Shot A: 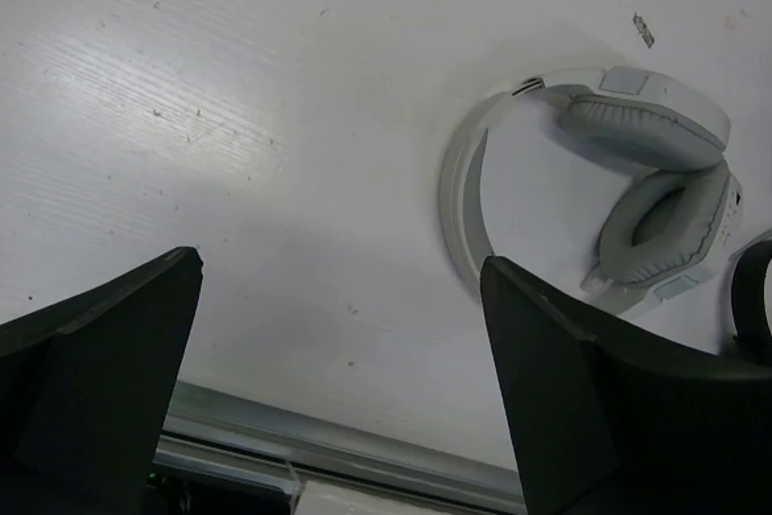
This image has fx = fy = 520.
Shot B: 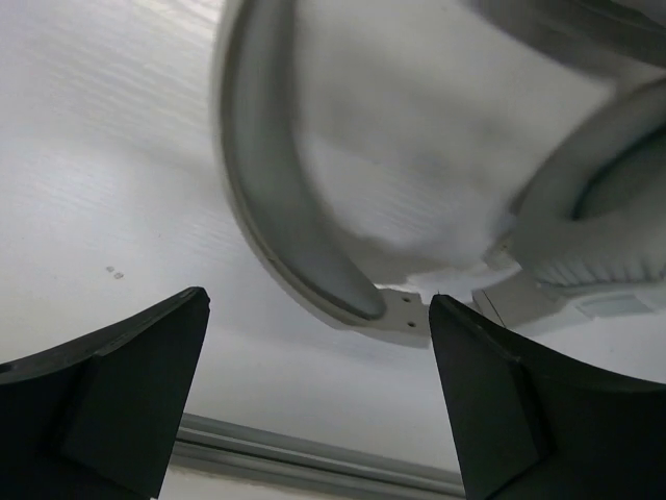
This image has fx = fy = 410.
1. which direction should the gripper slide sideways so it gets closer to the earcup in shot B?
right
